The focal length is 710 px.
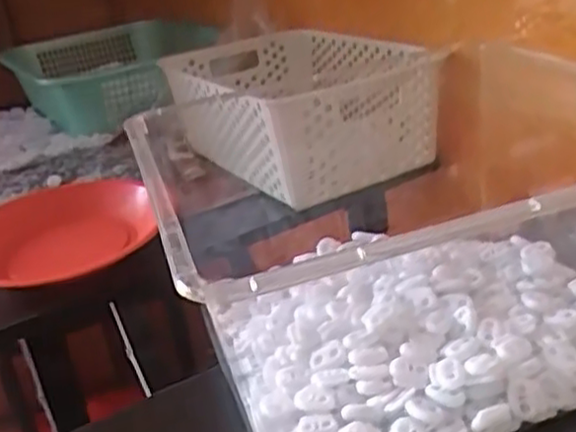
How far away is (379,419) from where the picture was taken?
1.218 feet

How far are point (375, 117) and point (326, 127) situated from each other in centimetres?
6.0

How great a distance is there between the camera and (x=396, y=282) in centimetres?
46.8

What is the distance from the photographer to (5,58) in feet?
3.184

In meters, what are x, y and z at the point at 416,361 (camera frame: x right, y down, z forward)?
(0.072, 0.082, 0.396)

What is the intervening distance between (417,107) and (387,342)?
1.163 ft

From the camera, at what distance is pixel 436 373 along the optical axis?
1.249ft

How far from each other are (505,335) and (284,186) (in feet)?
1.018

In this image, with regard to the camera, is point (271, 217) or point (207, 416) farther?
point (271, 217)

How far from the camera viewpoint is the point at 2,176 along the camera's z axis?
0.813 m

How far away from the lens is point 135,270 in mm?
575

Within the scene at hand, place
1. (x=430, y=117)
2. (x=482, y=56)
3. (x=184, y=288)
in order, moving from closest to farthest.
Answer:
(x=184, y=288), (x=482, y=56), (x=430, y=117)

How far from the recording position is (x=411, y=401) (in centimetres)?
37.1

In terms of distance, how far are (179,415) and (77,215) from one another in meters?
0.308

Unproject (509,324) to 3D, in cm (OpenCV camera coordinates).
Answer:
(13.1, 6.4, 41.4)

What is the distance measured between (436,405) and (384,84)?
0.379 meters

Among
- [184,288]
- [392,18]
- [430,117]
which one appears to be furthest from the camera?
[392,18]

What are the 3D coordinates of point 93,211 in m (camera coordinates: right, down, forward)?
(-0.197, -0.005, 0.723)

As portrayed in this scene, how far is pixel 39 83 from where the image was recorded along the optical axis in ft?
2.931

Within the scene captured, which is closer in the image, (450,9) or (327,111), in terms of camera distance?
(327,111)

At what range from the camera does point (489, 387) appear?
375 mm

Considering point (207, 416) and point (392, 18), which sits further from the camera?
point (392, 18)

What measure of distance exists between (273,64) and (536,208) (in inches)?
26.44
